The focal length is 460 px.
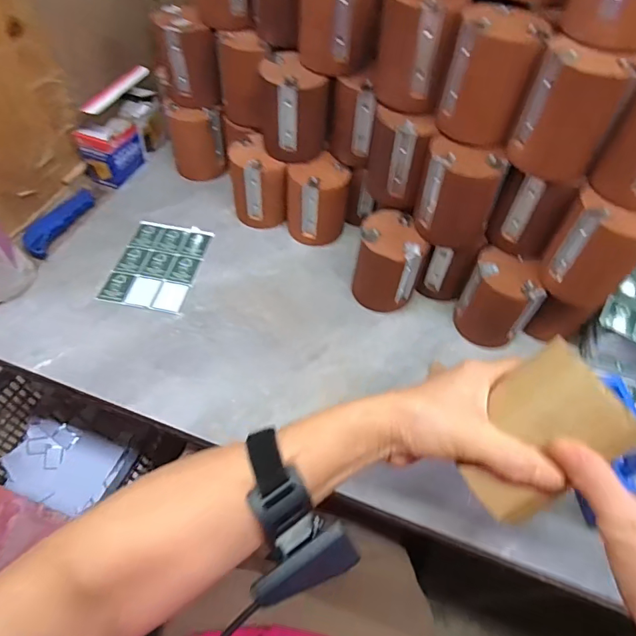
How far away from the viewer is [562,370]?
29.9 centimetres

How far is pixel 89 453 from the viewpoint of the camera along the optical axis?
107.1 centimetres

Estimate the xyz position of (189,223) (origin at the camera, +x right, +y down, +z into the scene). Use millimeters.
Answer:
(-181, -134, 655)

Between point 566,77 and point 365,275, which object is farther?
point 365,275

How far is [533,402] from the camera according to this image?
0.304m

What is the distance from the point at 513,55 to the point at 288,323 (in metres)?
0.354

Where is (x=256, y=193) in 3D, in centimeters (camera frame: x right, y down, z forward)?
(-7.9, -16.1, 59.5)

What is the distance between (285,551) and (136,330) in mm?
325

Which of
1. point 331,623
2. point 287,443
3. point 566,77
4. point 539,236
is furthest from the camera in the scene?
point 331,623

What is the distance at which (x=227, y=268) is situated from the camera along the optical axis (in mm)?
601

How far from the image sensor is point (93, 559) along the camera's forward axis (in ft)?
0.847

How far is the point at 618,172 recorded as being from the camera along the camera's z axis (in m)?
0.395

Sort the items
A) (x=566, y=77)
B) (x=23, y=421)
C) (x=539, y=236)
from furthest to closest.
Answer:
(x=23, y=421), (x=539, y=236), (x=566, y=77)

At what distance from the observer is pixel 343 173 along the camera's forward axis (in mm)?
571

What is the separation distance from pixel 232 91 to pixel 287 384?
1.233 feet

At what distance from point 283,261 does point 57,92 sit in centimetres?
36.6

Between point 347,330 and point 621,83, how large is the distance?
35.3 centimetres

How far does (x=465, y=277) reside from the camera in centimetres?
52.9

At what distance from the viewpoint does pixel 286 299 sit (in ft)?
1.895

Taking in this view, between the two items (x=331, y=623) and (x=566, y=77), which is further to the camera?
(x=331, y=623)

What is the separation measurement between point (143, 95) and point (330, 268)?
402 mm

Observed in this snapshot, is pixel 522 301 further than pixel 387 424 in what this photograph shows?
Yes

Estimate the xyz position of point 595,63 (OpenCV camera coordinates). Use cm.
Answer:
(21.9, -20.1, 34.7)
